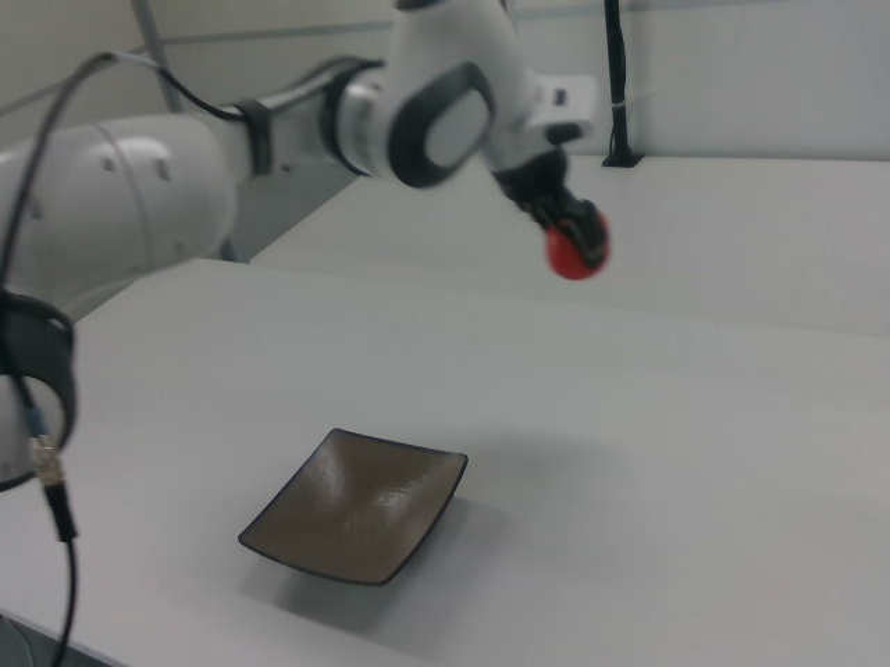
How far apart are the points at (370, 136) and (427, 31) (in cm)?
9.6
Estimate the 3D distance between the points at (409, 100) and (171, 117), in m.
0.189
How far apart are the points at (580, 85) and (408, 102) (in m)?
0.185
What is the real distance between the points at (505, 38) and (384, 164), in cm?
15.2
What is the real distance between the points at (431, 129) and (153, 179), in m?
0.233
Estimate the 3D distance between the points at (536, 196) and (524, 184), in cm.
2.0
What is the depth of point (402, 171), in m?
0.702
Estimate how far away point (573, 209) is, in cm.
83.4
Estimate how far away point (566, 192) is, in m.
0.841
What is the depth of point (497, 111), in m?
0.748
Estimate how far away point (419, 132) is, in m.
0.681
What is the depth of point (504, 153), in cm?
78.2
